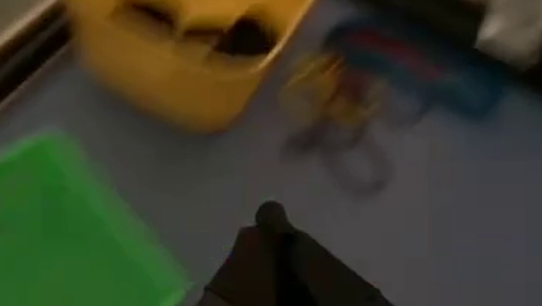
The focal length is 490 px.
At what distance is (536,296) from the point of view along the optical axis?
33.3 centimetres

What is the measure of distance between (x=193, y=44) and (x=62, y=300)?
0.674 ft

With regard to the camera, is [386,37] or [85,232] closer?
[85,232]

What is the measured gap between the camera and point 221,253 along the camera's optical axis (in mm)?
294

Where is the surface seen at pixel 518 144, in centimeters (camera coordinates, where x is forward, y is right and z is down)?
(41.0, 19.9, -0.6)

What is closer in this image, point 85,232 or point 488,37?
point 85,232

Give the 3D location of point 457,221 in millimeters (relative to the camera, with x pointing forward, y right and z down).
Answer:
(351, 130, 49)

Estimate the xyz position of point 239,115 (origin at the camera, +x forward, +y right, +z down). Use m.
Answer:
(0.355, -0.023, -0.027)

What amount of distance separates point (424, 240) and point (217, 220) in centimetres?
14.1

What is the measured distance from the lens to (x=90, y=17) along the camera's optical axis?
280 millimetres

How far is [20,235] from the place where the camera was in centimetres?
26.4

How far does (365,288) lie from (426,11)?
1.403ft

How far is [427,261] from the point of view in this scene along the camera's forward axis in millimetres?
327

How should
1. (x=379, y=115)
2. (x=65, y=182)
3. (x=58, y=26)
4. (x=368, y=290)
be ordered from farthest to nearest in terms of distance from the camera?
(x=379, y=115) > (x=58, y=26) > (x=65, y=182) > (x=368, y=290)

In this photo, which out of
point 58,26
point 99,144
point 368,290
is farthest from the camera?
point 58,26

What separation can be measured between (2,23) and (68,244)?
4.623 ft

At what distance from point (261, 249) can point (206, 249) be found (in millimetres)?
206

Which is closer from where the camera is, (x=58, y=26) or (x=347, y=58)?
(x=58, y=26)

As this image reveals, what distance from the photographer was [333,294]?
0.075 m

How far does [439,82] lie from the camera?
42.0cm

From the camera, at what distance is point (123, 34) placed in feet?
0.913

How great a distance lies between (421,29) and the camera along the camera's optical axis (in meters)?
0.444

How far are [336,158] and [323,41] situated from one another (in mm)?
115
